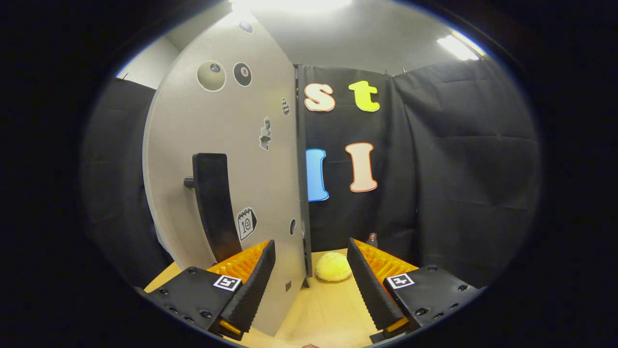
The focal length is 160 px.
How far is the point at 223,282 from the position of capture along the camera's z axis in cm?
6.1

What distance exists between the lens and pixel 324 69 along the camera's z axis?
2.627 feet

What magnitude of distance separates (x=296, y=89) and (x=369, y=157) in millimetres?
590

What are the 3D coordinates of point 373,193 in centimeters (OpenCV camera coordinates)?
(33.5, 8.1, 83.0)

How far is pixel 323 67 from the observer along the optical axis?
80.0 centimetres

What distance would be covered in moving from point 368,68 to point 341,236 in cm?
132.5

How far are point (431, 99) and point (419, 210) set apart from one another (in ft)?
2.465

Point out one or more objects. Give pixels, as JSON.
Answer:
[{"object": "wooden tabletop", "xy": [323, 314]}]

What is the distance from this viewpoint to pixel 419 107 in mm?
682

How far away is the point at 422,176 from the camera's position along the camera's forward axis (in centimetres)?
71.6

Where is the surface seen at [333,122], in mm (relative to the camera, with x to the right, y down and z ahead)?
(110, -366, 810)

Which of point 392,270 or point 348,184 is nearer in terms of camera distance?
point 392,270

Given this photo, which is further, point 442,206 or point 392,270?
point 442,206

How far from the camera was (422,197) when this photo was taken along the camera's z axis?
71.2 centimetres

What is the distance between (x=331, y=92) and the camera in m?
0.802

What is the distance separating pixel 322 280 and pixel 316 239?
313mm

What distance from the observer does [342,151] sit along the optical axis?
81.7cm

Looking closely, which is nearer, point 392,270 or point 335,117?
point 392,270
